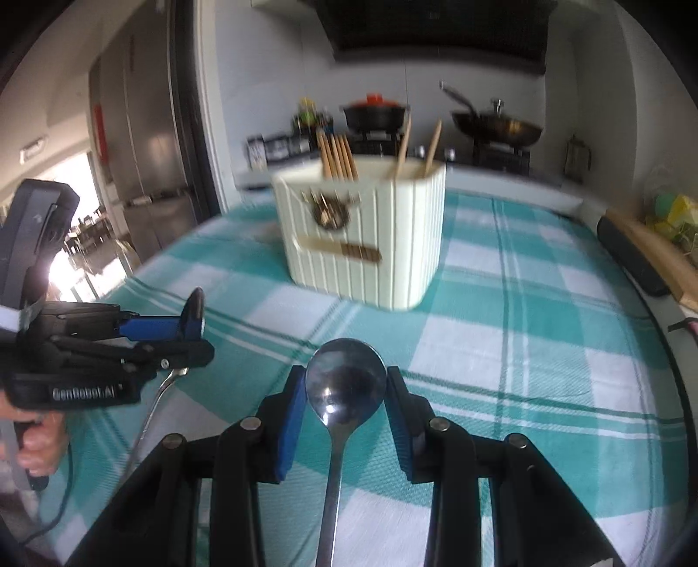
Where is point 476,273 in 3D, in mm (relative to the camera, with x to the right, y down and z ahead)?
(164, -34, 302)

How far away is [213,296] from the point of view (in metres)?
0.31

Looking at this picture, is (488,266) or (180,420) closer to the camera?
(180,420)

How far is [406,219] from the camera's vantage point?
20.1cm

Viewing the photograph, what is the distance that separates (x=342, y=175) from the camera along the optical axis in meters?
0.31

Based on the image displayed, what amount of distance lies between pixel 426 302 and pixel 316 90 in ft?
4.13

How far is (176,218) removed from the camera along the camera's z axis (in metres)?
0.93

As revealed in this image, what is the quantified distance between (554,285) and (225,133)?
0.94 meters

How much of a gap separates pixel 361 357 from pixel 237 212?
23.44 inches

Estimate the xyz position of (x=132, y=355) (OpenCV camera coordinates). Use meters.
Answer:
(-0.110, 0.028, 0.105)

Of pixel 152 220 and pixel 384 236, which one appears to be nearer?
pixel 384 236

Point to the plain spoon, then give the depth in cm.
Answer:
(345, 382), 10.8 cm

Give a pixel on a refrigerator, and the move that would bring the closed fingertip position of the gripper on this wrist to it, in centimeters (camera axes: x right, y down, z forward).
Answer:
(144, 170), offset (-90.1, -62.6, 72.2)

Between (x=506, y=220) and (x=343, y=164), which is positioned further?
(x=506, y=220)

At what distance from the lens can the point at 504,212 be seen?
0.47 metres

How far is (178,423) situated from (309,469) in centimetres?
11.5

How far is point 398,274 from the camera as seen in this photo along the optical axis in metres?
0.23

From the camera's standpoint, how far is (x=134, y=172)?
34.97 inches

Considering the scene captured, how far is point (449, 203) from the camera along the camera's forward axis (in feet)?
1.68
